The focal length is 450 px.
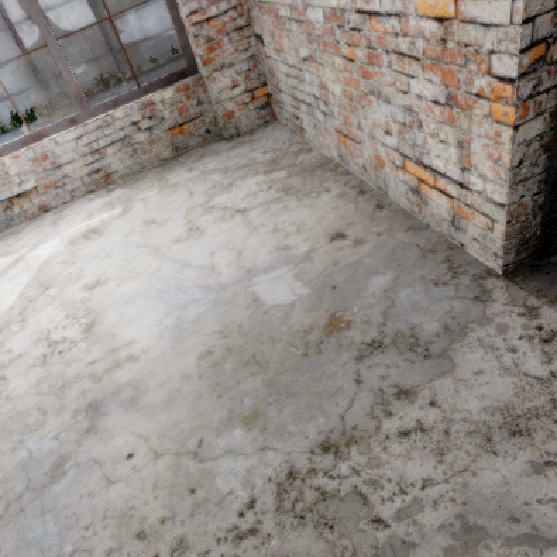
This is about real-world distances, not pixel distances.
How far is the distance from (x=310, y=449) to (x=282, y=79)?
12.2ft

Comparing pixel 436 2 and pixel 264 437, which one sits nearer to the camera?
pixel 264 437

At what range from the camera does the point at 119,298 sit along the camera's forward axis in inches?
129

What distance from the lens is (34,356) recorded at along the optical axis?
2.98 metres

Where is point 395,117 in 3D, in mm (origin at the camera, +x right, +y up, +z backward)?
(683, 947, -2886)

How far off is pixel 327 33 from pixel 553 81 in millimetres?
1745

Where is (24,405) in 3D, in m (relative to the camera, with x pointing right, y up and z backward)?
(-1.58, -0.79, -2.60)

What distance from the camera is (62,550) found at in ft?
5.89

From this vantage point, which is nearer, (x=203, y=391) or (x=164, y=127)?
(x=203, y=391)

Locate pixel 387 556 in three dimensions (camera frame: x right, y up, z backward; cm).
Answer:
(37, -97, -153)

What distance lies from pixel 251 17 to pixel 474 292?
3.70 metres

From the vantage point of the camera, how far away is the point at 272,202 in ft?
12.6

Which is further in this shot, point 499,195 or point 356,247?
point 356,247

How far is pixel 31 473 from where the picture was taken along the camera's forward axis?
85.5 inches

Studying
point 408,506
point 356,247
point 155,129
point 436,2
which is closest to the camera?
point 408,506

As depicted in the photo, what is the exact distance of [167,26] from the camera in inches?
690

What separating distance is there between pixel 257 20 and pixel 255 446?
4.12 meters

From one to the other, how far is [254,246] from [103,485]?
1.93 meters

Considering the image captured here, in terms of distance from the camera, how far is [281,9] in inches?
154

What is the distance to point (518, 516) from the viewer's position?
60.9 inches

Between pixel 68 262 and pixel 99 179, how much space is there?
1568 millimetres

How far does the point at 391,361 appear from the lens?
221cm

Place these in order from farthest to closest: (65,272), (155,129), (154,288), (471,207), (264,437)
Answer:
(155,129), (65,272), (154,288), (471,207), (264,437)
